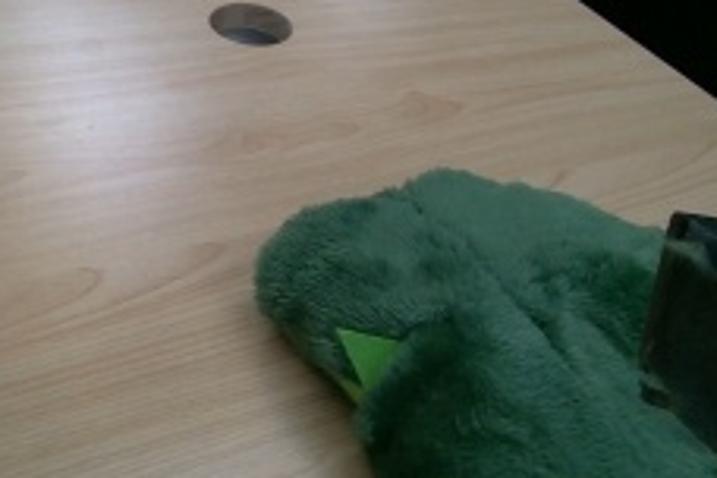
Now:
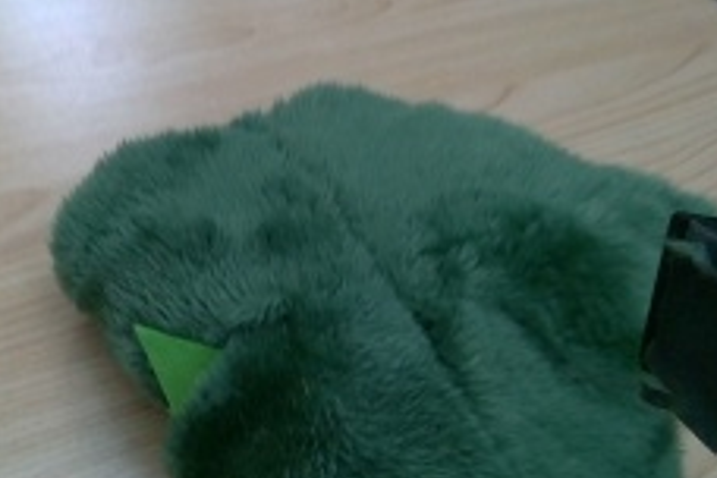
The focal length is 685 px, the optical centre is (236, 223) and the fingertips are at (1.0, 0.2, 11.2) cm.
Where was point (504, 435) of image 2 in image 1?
[599, 393]
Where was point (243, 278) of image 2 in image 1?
[414, 294]
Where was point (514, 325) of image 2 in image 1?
[596, 328]
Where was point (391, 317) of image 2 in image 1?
[517, 319]
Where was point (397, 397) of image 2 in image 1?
[528, 368]
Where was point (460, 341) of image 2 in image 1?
[564, 335]
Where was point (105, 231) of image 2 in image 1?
[302, 267]
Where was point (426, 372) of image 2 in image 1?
[545, 352]
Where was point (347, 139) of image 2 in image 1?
[466, 206]
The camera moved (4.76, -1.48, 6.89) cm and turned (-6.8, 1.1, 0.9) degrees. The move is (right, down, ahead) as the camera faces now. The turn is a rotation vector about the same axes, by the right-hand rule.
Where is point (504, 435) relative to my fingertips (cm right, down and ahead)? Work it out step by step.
In image 1: (599, 393)
Lens distortion: small
Without the rotation = (599, 393) rotated by (6.8, -1.1, -0.9) degrees = (577, 302)
Shift in y = 302 − 435 = -133 px
Pixels from centre = 302 − 223 = 79 px
Depth = (focal length × move down − pixels from centre × move ahead) / shift = (685 × (-1.48) − 79 × 6.89) / (-133) = (-1013.8 − 544.31) / (-133) = -1558.11 / (-133) = 11.7 cm
Right of the camera = (x − centre x) × depth / focal length = (504 − 236) × 11.7 / 685 = 4.6 cm
Down from the camera = (y − centre y) × depth / focal length = (435 − 223) × 11.7 / 685 = 3.6 cm
From the fingertips = (right, down, depth) − fingertips = (4.6, 3.6, 11.7) − (1.0, 0.2, 11.2) = (3.6, 3.4, 0.5) cm
Would the fingertips close on that exact spot? no
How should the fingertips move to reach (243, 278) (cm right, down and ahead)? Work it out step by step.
In image 1: (414, 294)
Lens distortion: small
Without the rotation = (414, 294) rotated by (6.8, -1.1, -0.9) degrees = (400, 210)
Shift in x = 400 − 243 = 157 px
Pixels from centre = 400 − 236 = 164 px
Depth = (focal length × move right − pixels from centre × move ahead) / shift = (685 × 4.76 − 164 × 6.89) / 157 = (3260.6 − 1129.96) / 157 = 2130.64 / 157 = 13.6 cm
Right of the camera = (x − centre x) × depth / focal length = (243 − 236) × 13.6 / 685 = 0.1 cm
Down from the camera = (y − centre y) × depth / focal length = (278 − 223) × 13.6 / 685 = 1.1 cm
From the fingertips = (right, down, depth) − fingertips = (0.1, 1.1, 13.6) − (1.0, 0.2, 11.2) = (-0.9, 0.9, 2.4) cm
Would the fingertips close on that exact spot? no
